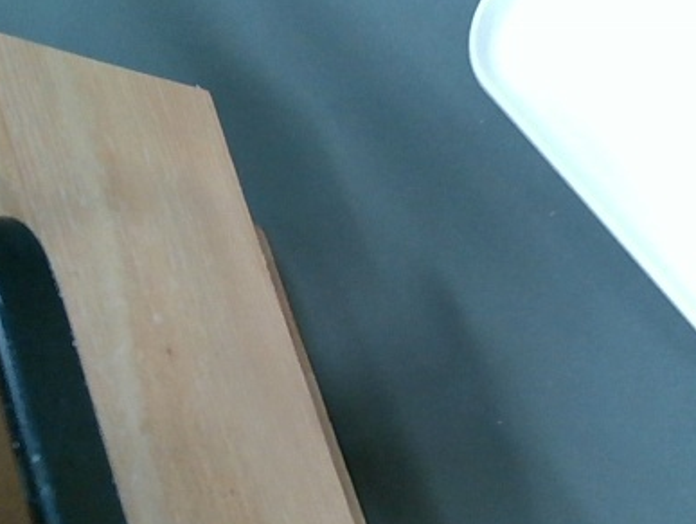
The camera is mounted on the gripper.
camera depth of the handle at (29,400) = 0.108 meters
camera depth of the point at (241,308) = 0.235 meters
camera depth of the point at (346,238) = 0.411 meters
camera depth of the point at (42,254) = 0.123 meters
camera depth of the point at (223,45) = 0.464 meters
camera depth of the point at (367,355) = 0.404 meters
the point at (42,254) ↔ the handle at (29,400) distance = 0.027 meters
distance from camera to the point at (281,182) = 0.438 meters
